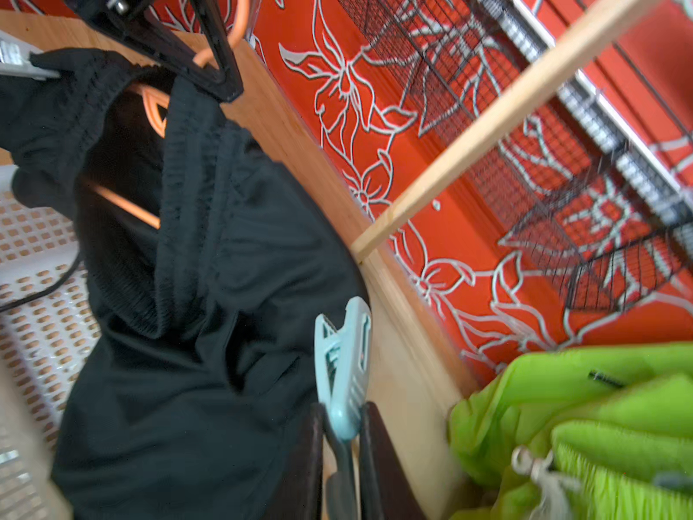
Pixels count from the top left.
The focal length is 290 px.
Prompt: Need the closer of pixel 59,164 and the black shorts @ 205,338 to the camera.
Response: pixel 59,164

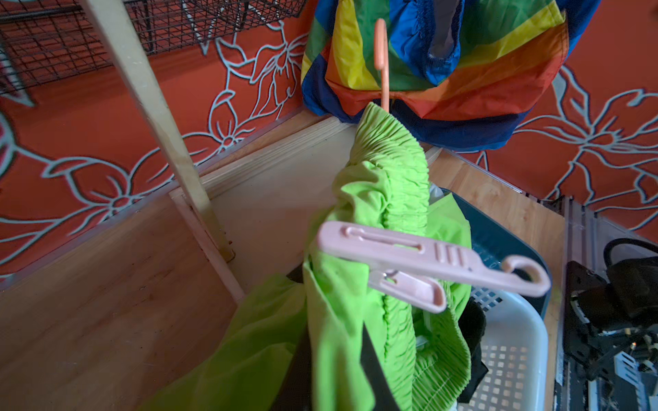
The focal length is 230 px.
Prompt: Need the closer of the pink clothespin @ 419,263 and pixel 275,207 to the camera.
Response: the pink clothespin @ 419,263

